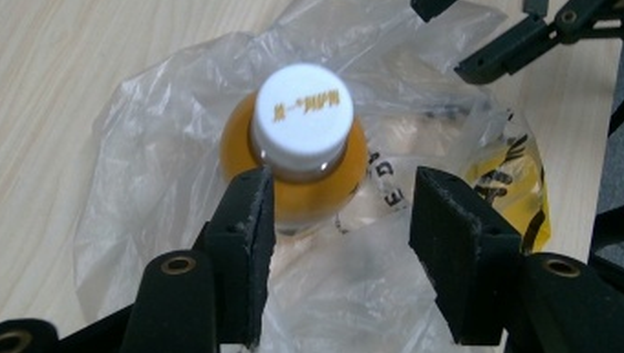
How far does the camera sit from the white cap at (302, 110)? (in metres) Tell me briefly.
About 0.12 m.
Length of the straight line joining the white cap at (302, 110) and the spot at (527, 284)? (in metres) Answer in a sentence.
My estimate is 0.07 m.
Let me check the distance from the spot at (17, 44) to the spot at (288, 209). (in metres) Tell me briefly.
approx 0.27 m
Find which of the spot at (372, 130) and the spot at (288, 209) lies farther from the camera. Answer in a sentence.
My answer is the spot at (372, 130).
